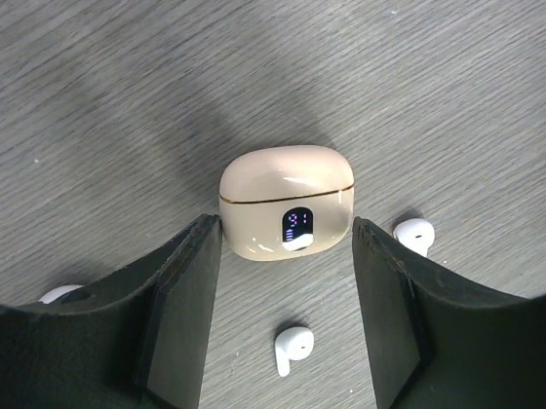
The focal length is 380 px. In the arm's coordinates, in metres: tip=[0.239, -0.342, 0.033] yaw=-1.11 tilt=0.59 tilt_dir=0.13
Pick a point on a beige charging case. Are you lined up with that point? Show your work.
Beige charging case: at (287, 197)
Spot straight below the gripper: (286, 224)
Offset right in the picture: about -0.001 m
Offset up in the picture: about 0.014 m
Picture right, in the arm's axes = (cos(yaw), sin(yaw)) = (cos(-1.11), sin(-1.11)) = (0.445, -0.896)
Picture up, in the arm's axes = (-sin(yaw), cos(yaw)) = (0.896, 0.445)
Move = offset right * picture right + offset up * picture up = -0.001 * (0.445, -0.896) + 0.014 * (0.896, 0.445) = (0.012, 0.007) m
Target = tip + move = (0.239, -0.342) + (0.012, 0.007) = (0.251, -0.335) m
Length of the move = sqrt(0.012^2 + 0.007^2) = 0.014 m
Lined up (within 0.02 m)? 0.014 < 0.02, so yes
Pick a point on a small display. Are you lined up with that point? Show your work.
Small display: at (297, 221)
Spot straight below the gripper: (286, 224)
Offset right in the picture: about 0.003 m
Offset up in the picture: about 0.004 m
Picture right, in the arm's axes = (cos(yaw), sin(yaw)) = (cos(-1.11), sin(-1.11)) = (0.445, -0.896)
Picture up, in the arm's axes = (-sin(yaw), cos(yaw)) = (0.896, 0.445)
Move = offset right * picture right + offset up * picture up = 0.003 * (0.445, -0.896) + 0.004 * (0.896, 0.445) = (0.005, -0.001) m
Target = tip + move = (0.239, -0.342) + (0.005, -0.001) = (0.244, -0.343) m
Length of the move = sqrt(0.005^2 + (-0.001)^2) = 0.005 m
Lined up (within 0.02 m)? 0.005 < 0.02, so yes
